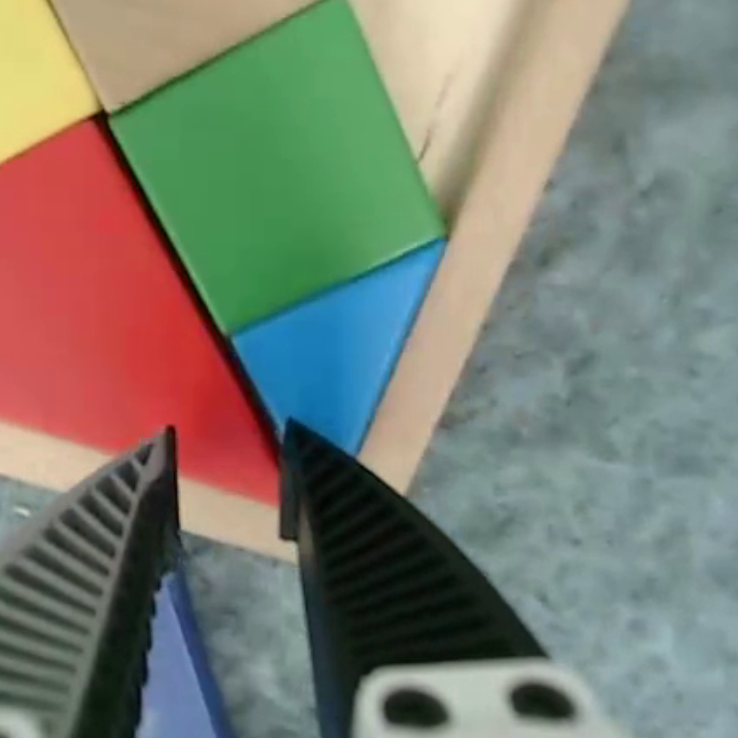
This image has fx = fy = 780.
State whether the green square lies to the right or left of the red triangle at (x=6, y=309) as seen in the image. Format: JSON -> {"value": "right"}
Which horizontal direction does the small light blue triangle at (x=342, y=346) take toward the square wooden tray at (x=513, y=223) in this image, right or left? Format: JSON -> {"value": "right"}
Relative to the photo, should the green square be pushed down or up so it arrives at the red triangle at (x=6, y=309)? Format: JSON -> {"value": "down"}
Moving the small light blue triangle at (x=342, y=346) toward the green square: up or down, as seen in the picture? Format: JSON -> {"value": "up"}
